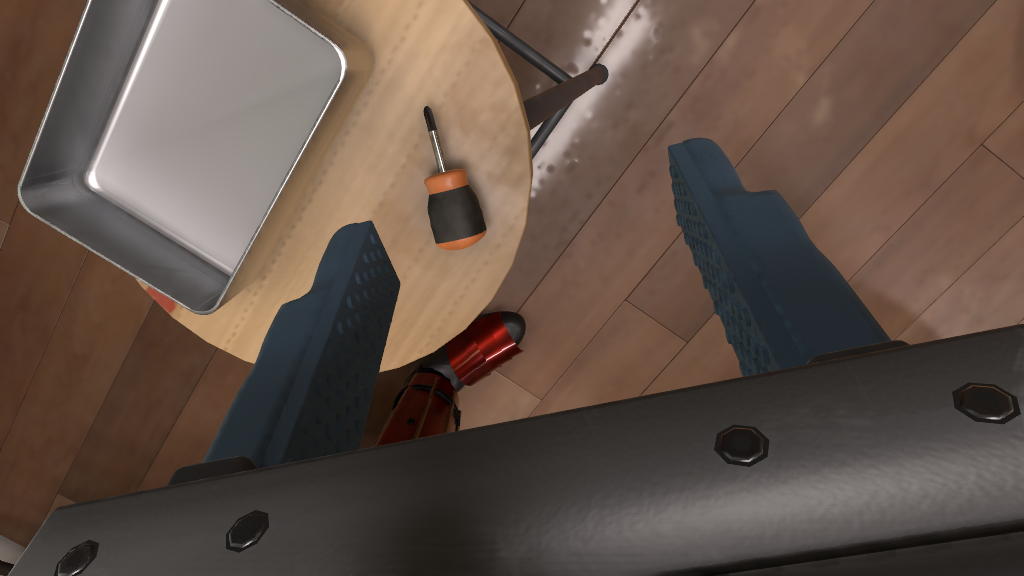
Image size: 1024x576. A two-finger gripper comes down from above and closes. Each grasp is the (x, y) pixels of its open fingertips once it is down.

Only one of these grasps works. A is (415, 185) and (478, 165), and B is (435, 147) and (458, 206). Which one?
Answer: A

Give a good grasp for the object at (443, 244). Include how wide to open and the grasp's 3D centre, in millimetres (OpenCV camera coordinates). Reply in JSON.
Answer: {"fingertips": [[411, 186], [482, 164]], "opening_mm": 50, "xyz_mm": [-43, -75, 421]}

